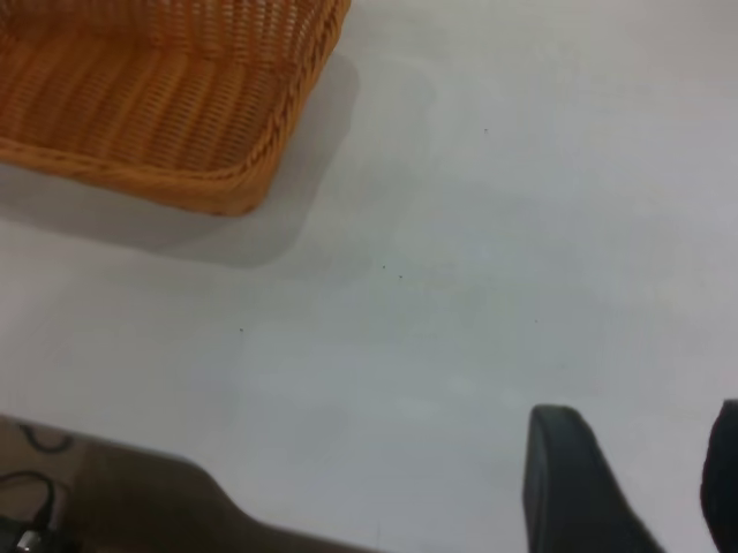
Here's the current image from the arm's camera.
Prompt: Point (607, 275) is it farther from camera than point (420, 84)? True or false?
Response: false

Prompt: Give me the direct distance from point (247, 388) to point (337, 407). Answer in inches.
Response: 2.3

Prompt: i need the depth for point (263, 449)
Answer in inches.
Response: 16.7

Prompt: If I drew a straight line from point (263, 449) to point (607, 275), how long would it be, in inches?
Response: 9.9

